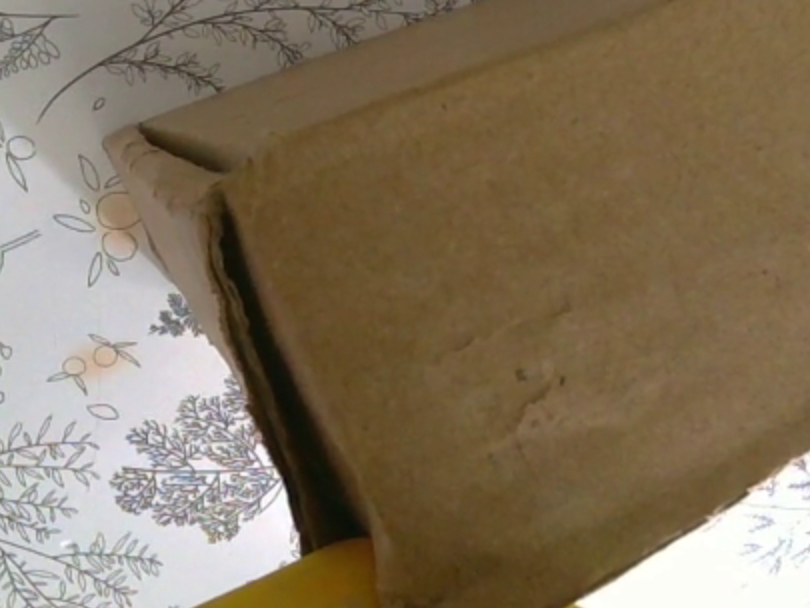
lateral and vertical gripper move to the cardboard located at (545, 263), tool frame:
0.018 metres to the right / 0.036 metres up.
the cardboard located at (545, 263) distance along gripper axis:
0.012 metres.
